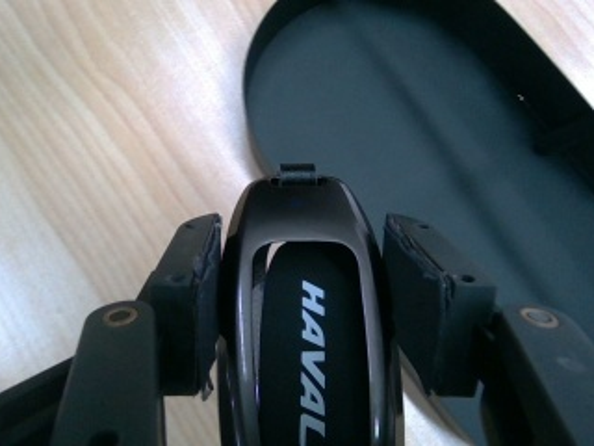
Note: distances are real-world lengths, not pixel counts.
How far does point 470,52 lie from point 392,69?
5.0 cm

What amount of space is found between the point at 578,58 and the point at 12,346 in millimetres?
363

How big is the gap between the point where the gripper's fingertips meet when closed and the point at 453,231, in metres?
0.146

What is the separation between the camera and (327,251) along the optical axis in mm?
93

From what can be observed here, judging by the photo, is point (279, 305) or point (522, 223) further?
point (522, 223)

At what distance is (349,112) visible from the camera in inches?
9.30

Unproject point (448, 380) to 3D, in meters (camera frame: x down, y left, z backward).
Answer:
(0.029, -0.028, -0.077)

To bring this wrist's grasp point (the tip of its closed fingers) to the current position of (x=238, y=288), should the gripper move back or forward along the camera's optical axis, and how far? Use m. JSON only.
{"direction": "back", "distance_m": 0.025}

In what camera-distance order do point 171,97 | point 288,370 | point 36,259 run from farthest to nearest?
point 171,97 > point 36,259 > point 288,370

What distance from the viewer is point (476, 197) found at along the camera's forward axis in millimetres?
235

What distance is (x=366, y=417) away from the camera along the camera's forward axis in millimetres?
81

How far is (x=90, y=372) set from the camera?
0.178 ft

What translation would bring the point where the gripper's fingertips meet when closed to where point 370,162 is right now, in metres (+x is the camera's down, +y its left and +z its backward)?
(-0.043, -0.040, -0.120)

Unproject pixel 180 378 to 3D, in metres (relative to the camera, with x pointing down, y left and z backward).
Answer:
(0.029, 0.022, -0.074)

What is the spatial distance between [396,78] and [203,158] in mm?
123

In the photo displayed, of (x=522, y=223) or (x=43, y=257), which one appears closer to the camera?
(x=43, y=257)

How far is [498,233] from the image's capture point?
233 millimetres

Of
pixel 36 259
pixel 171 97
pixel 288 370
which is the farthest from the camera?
pixel 171 97

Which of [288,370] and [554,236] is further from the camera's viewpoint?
[554,236]

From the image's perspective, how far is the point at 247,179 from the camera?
0.224 m

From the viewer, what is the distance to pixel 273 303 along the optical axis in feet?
0.288

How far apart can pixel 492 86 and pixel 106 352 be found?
0.259 m

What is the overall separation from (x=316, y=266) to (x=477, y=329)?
0.112ft

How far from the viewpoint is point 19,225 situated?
0.206 metres

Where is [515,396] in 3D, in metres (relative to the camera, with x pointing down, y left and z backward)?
(0.026, -0.033, -0.063)

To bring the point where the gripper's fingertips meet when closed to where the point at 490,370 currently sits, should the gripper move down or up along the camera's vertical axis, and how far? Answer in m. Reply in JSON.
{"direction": "down", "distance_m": 0.017}
